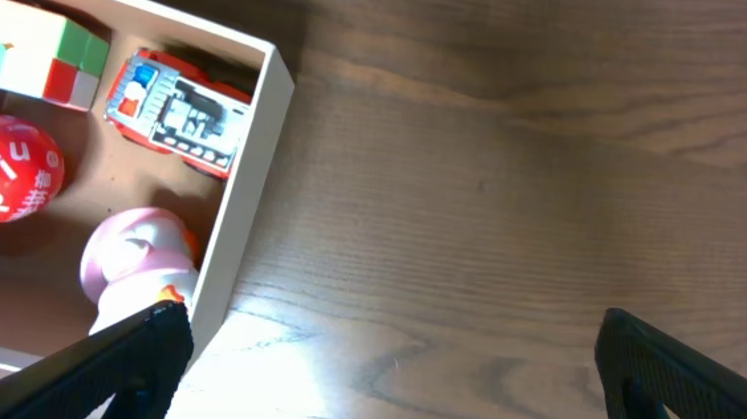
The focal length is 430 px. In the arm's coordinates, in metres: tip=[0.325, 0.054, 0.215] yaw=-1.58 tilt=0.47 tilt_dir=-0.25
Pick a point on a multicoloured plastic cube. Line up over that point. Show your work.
Multicoloured plastic cube: at (39, 59)
Spot straight below the gripper: (350, 237)
Error right in the picture ≈ -0.182 m
Error up in the picture ≈ 0.107 m
Picture right, in the arm's axes = (cos(yaw), sin(yaw)) = (cos(-1.58), sin(-1.58)) = (-0.009, -1.000)
Picture up, in the arm's axes = (-sin(yaw), cos(yaw)) = (1.000, -0.009)
Move = error right · picture right + error up · picture up = -0.182 · (-0.009, -1.000) + 0.107 · (1.000, -0.009) = (0.109, 0.181) m
New position = tip + move = (0.325, 0.054) + (0.109, 0.181) = (0.434, 0.235) m
Length of the move = √(0.109² + 0.181²) = 0.211 m
Lined up before moving (within 0.02 m)? 0.211 ≥ 0.02, so no
